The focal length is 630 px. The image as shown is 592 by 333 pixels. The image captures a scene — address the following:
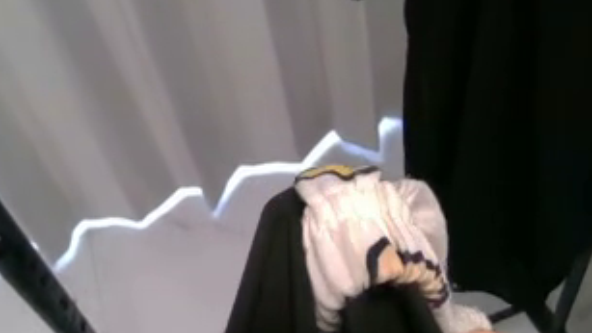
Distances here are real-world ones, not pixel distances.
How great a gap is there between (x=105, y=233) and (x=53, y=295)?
2.958ft

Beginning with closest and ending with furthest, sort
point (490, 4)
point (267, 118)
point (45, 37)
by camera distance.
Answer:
point (490, 4), point (45, 37), point (267, 118)

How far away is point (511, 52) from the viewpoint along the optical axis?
653 mm

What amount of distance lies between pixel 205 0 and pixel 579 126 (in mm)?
751

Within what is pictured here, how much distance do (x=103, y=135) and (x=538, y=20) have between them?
3.141 feet

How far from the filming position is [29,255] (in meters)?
0.61

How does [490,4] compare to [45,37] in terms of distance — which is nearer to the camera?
[490,4]

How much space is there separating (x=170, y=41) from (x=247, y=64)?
18.5cm

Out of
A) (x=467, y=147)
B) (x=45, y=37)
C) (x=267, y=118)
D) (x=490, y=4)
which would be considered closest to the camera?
(x=490, y=4)

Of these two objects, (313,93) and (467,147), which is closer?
(467,147)

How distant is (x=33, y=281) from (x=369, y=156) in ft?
3.62

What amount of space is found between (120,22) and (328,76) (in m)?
0.49

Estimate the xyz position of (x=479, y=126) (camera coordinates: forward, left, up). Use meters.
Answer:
(0.726, -0.206, 0.045)

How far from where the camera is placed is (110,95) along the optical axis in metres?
1.26

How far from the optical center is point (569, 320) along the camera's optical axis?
3.816 ft

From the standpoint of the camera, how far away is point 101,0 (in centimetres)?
111.3

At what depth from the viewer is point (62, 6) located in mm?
1098

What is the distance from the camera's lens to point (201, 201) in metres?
1.53

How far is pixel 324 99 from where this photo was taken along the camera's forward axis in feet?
4.88

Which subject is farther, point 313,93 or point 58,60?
point 313,93

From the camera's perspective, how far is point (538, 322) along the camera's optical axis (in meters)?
1.22

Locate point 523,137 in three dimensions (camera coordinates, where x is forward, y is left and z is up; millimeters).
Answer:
(719, -253, 31)

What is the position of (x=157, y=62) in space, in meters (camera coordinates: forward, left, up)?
(1.241, 0.272, 0.204)
